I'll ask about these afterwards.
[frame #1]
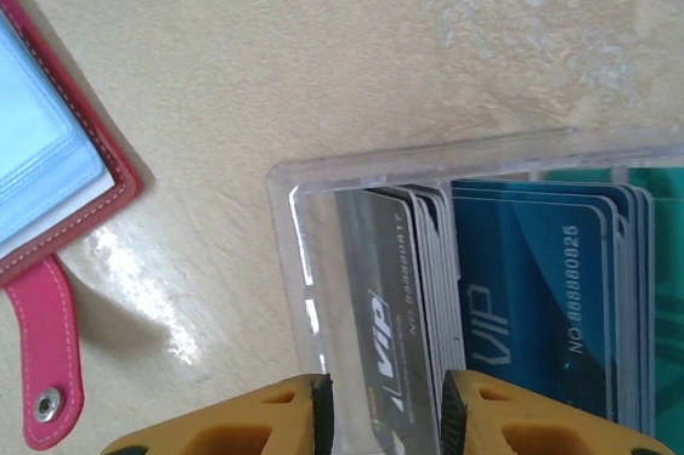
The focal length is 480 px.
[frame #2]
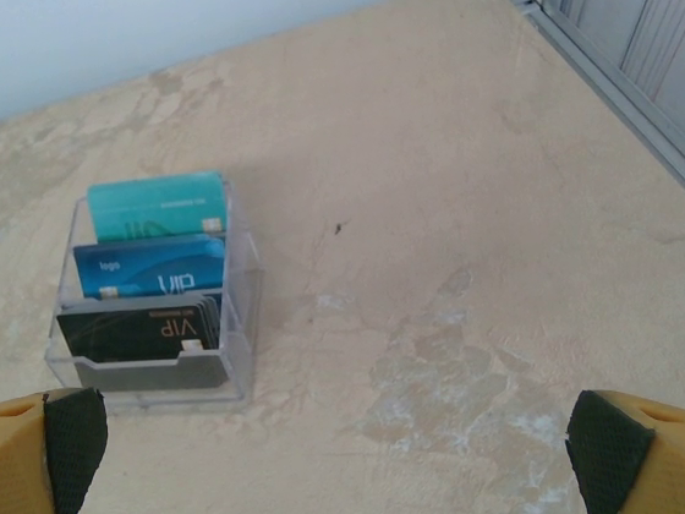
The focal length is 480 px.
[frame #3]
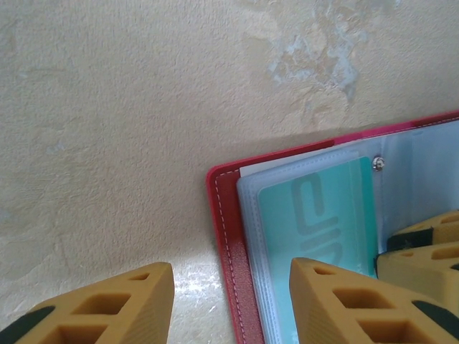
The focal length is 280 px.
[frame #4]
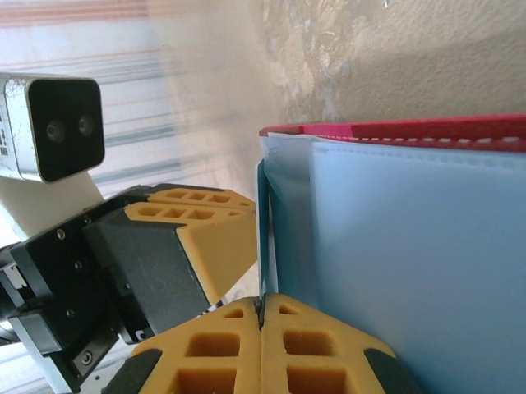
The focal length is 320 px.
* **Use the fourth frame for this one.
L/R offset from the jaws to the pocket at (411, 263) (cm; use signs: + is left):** -3
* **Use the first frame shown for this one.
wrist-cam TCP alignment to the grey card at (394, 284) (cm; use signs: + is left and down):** 0, -1
